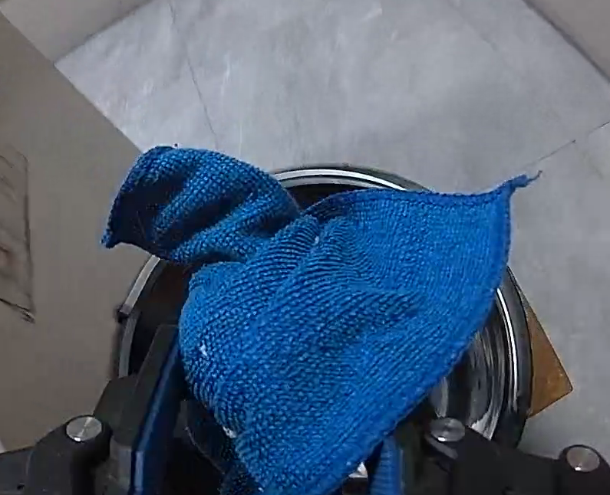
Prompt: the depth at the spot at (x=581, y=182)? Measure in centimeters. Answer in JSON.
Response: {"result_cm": 91.1}

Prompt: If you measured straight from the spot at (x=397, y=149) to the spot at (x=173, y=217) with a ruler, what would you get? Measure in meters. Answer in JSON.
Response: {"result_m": 1.002}

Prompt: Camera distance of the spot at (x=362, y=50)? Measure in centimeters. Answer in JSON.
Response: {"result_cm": 120.2}

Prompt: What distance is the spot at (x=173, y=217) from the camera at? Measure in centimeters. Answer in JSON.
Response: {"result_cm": 11.7}

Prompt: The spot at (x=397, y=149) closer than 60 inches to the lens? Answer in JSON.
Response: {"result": true}

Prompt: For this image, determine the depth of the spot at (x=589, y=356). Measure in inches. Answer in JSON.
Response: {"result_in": 31.0}

